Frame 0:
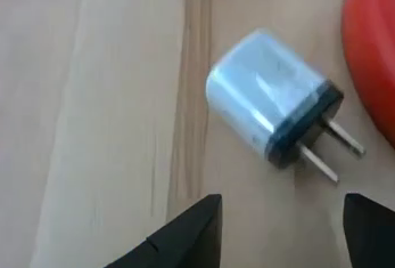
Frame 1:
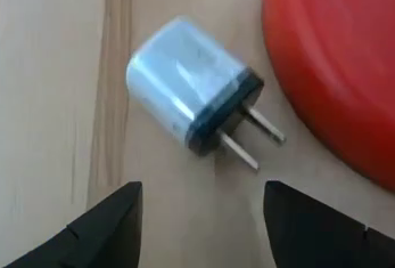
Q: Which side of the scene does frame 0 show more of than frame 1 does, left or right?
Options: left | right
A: left
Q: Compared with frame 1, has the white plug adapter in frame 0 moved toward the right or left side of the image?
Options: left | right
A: right
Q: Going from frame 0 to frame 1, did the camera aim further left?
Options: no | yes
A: no
